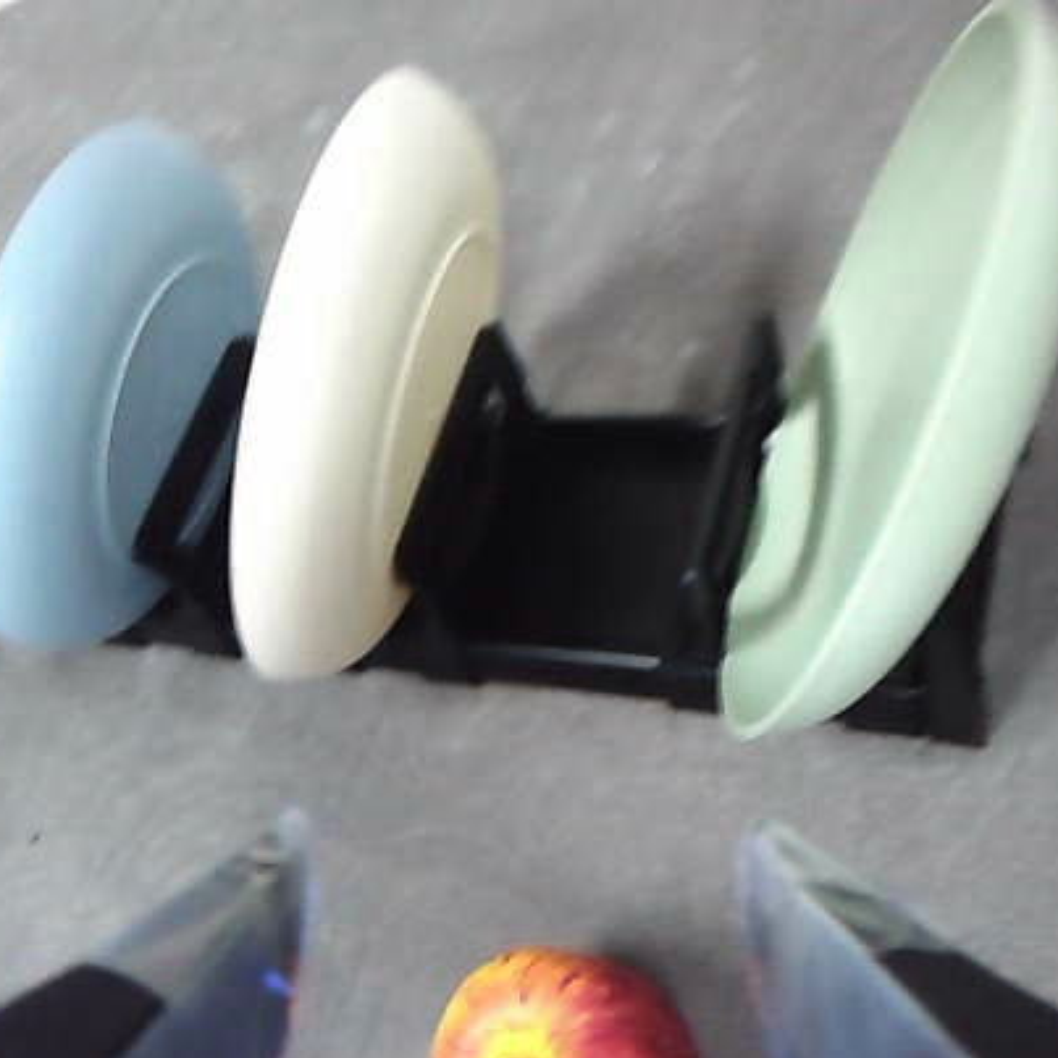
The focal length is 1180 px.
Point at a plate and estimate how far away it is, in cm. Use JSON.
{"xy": [122, 290], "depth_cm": 38.3}
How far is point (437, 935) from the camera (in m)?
0.40
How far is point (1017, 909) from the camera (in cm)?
33.2
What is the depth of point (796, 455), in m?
0.41
